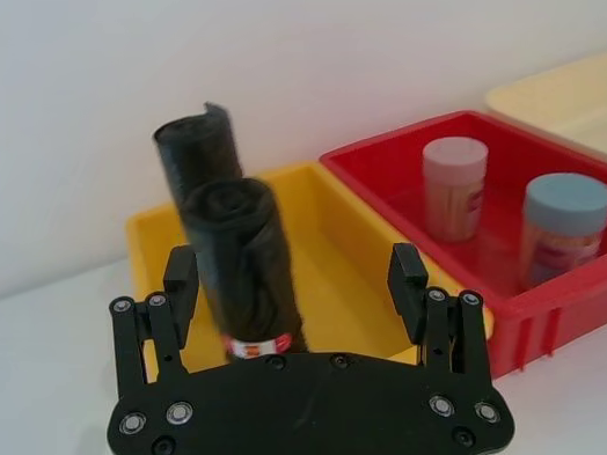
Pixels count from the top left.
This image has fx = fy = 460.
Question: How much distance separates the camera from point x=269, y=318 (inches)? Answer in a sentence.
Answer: In this image, the depth of point x=269, y=318 is roughly 8.2 inches.

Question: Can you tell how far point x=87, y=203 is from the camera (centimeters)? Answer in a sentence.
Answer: The camera is separated from point x=87, y=203 by 43.4 centimeters.

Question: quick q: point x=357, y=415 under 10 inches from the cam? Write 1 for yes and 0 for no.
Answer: 1

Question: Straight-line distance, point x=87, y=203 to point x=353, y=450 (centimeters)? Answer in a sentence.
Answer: Measured point to point, point x=87, y=203 and point x=353, y=450 are 41.2 centimeters apart.

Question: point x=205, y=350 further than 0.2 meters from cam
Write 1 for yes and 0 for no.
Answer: 1

